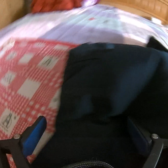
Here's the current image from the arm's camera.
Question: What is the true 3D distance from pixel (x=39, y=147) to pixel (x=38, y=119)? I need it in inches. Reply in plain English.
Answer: From pixel (x=39, y=147) to pixel (x=38, y=119) it is 2.7 in.

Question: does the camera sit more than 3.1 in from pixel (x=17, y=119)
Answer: Yes.

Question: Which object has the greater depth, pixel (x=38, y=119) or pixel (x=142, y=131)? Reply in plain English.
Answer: Of pixel (x=38, y=119) and pixel (x=142, y=131), the one farther from the camera is pixel (x=38, y=119).

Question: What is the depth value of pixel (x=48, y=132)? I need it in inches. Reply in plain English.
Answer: The camera's distance to pixel (x=48, y=132) comes out to 4.5 in.

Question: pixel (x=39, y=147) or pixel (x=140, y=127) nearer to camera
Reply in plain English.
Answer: Of pixel (x=39, y=147) and pixel (x=140, y=127), the lower depth value goes to pixel (x=140, y=127).

